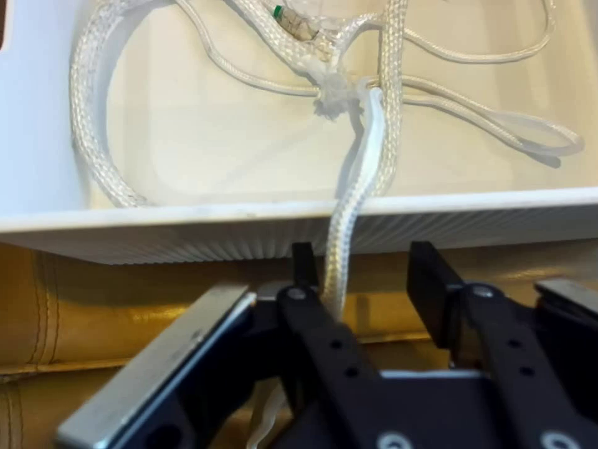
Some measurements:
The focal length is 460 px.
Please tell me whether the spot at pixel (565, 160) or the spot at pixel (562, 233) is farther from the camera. The spot at pixel (565, 160).
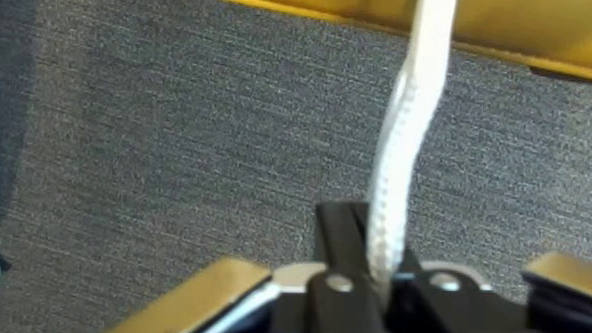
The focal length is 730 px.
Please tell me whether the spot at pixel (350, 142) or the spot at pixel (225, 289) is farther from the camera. The spot at pixel (350, 142).
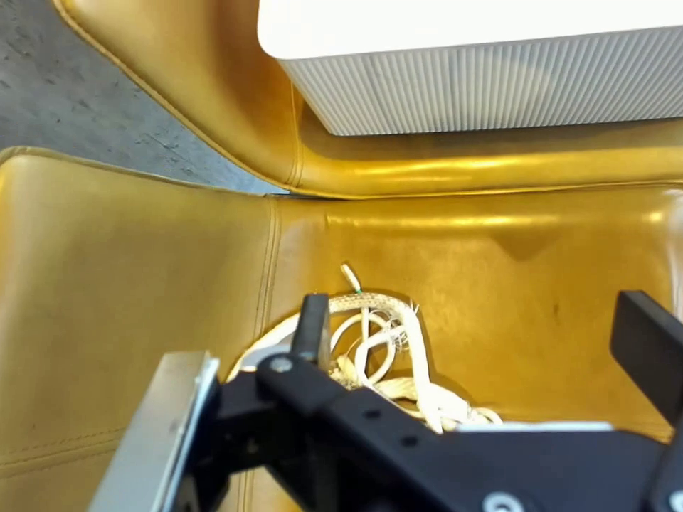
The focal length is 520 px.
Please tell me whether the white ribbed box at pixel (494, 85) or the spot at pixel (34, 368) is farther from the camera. The white ribbed box at pixel (494, 85).
